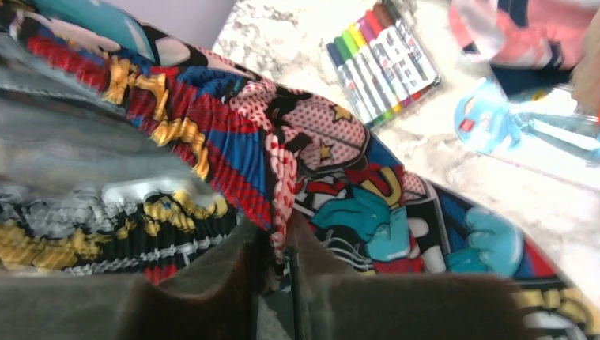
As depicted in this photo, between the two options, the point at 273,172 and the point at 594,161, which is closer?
the point at 273,172

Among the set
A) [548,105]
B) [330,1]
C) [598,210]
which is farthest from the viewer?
[330,1]

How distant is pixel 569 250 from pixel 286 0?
1.641ft

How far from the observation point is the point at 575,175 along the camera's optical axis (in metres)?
0.293

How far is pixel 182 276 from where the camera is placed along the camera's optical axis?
0.077 metres

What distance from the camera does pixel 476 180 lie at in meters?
0.341

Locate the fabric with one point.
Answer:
(277, 234)

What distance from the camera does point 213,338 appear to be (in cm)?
5.6

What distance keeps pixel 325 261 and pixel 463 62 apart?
1.165 ft

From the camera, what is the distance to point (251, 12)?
60.8 cm

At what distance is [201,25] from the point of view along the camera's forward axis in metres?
0.664

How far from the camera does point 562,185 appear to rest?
299 millimetres

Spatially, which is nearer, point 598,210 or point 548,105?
point 598,210

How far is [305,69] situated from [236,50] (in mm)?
176

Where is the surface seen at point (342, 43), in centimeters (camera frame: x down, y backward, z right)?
(-16.7, -45.6, 5.6)

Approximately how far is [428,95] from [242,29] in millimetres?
378

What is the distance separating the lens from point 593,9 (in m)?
0.266

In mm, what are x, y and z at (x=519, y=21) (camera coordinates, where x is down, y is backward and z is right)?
(-133, -310, 197)
